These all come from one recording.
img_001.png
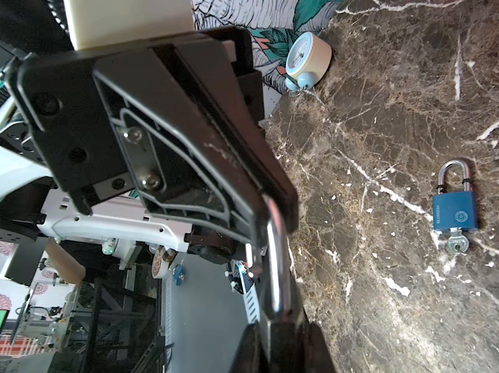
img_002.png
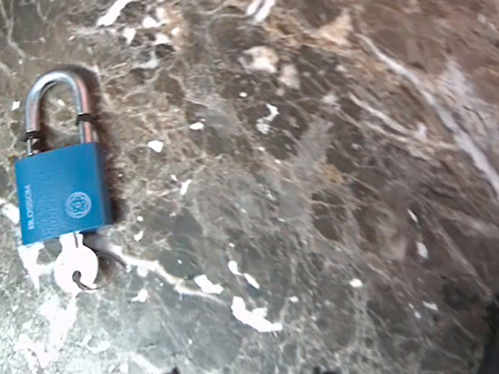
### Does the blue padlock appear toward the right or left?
left

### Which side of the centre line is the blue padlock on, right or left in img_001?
right

